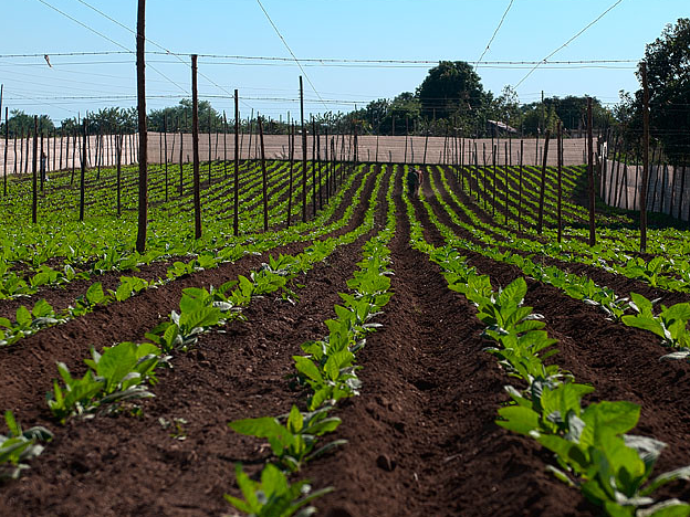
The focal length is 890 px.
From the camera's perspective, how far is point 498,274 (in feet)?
56.6

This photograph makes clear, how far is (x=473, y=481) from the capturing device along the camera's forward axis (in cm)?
510

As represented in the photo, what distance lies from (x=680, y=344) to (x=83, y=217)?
111 feet

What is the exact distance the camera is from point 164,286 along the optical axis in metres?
12.8

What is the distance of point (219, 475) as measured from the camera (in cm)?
503

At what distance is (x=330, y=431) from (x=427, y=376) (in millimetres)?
2790

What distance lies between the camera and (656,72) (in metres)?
55.0

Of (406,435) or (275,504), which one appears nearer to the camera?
(275,504)

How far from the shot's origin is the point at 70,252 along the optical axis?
17019mm

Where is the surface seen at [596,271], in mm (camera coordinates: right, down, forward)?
(4803, 244, 16846)

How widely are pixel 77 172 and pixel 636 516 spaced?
69695 mm

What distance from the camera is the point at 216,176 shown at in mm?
70632

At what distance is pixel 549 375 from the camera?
6758 millimetres

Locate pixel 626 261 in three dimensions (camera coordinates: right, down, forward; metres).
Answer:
(5.95, 0.06, 18.63)

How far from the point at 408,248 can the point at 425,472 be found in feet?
70.7

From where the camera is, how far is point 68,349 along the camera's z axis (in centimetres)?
831

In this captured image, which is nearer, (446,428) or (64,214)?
(446,428)

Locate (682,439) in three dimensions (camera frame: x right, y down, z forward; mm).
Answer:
(2231, 1195, 5817)

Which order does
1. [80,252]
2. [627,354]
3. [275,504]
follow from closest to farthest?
[275,504] < [627,354] < [80,252]

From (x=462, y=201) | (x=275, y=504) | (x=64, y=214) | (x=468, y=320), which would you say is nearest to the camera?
(x=275, y=504)

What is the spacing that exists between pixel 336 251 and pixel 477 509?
18556 millimetres

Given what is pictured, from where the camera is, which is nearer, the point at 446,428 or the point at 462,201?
the point at 446,428

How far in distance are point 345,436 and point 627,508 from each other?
199 centimetres
